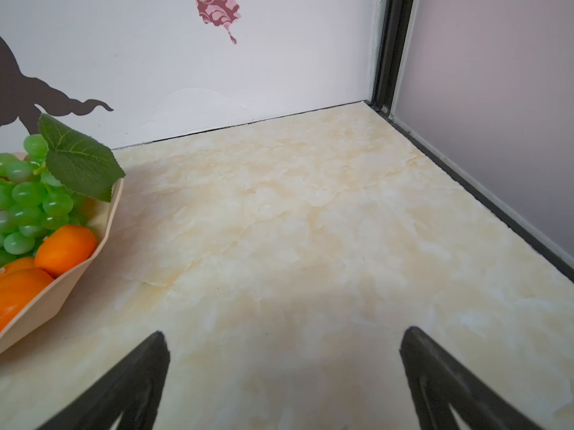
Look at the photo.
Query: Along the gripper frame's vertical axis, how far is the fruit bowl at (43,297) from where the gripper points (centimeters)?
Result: 2.9 down
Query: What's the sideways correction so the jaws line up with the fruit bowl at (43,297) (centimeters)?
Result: 15.6 left
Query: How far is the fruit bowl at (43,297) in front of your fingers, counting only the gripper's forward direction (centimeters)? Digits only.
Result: 5.0
